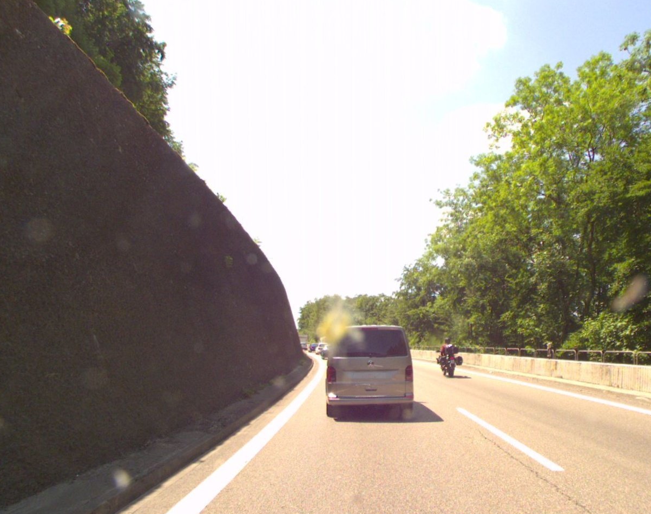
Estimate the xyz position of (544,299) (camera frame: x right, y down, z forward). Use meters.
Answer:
(15.40, 2.96, 35.78)

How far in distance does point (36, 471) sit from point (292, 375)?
1936 centimetres

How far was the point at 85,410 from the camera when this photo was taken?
6.14 metres

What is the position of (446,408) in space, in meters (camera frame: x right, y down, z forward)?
(2.91, 3.55, 11.96)

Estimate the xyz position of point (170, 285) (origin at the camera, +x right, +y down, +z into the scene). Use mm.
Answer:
(-3069, 614, 10768)

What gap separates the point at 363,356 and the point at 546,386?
1028 centimetres

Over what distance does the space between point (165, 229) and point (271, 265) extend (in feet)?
74.0

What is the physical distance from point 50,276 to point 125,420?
2.03 m

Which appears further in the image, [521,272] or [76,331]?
[521,272]

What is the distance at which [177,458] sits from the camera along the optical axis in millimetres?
6559

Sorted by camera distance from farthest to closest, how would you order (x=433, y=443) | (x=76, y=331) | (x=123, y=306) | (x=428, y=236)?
(x=428, y=236), (x=123, y=306), (x=433, y=443), (x=76, y=331)

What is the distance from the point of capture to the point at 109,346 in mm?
7331

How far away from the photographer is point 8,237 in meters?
6.06

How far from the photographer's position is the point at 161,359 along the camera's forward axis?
889 cm

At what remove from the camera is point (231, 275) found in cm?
1732

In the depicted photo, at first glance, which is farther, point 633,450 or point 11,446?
point 633,450

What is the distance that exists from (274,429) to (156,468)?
3555 mm

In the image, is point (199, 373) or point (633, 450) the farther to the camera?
point (199, 373)

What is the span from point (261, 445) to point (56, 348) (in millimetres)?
3266

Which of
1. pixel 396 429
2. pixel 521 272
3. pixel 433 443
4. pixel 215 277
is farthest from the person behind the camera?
pixel 521 272

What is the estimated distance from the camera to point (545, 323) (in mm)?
29673

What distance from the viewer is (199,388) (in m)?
10.3

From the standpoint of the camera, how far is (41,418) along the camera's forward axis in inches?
210
